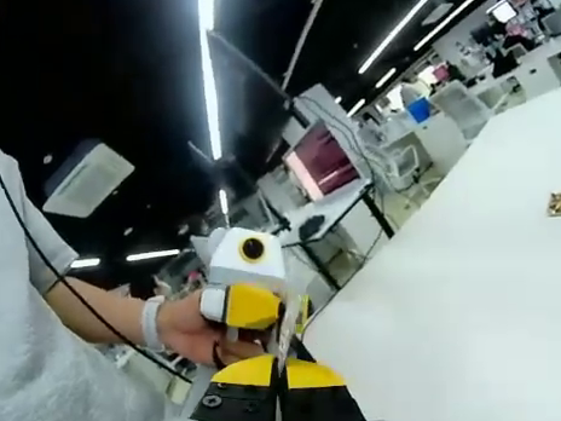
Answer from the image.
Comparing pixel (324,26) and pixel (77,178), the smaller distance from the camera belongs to pixel (77,178).
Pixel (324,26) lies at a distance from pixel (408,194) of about 2.66 metres.
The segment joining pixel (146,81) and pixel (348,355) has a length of 2.67 metres.
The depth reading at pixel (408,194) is 2.79 metres.
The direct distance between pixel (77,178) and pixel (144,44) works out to 1.47 metres.
